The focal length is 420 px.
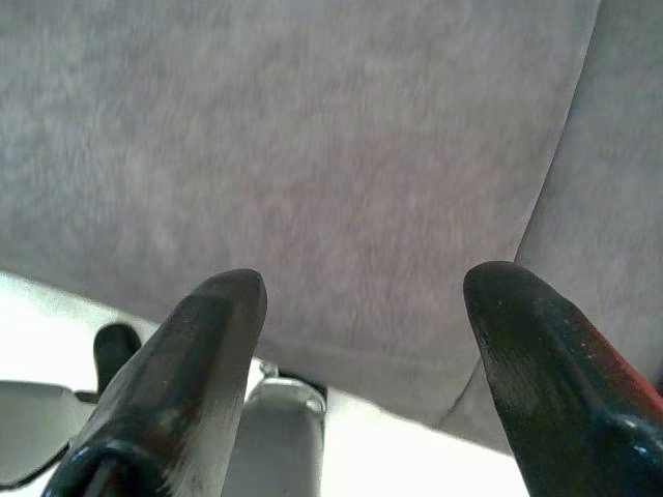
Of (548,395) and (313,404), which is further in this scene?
(313,404)

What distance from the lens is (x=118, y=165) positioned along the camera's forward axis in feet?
0.74

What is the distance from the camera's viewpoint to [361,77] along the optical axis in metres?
0.21

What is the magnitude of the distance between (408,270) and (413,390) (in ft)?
0.31

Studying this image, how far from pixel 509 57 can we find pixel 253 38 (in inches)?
5.35

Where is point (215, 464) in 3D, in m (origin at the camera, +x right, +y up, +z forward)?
(-0.018, -0.036, 0.066)

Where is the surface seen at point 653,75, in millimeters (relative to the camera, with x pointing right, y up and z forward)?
(173, 88, 223)

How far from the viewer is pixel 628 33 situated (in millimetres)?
229

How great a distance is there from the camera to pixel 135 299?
0.27m

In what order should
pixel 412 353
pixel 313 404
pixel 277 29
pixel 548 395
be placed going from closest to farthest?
pixel 548 395
pixel 277 29
pixel 412 353
pixel 313 404

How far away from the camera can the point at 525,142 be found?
226mm

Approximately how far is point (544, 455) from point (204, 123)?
20.5 cm

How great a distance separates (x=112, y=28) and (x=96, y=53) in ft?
0.05

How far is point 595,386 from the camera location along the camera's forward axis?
0.06 meters

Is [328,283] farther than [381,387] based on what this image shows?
No

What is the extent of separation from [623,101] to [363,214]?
15.3cm

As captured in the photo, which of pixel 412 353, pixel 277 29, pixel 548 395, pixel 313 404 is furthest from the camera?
pixel 313 404

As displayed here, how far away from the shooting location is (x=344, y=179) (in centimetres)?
22.0

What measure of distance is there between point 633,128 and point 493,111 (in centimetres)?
7.5

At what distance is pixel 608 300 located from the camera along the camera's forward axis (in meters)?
0.22

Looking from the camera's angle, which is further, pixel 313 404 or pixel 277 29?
pixel 313 404

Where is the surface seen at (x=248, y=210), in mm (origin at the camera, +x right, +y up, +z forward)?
(-44, 16, 225)

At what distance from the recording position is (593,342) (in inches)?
2.52
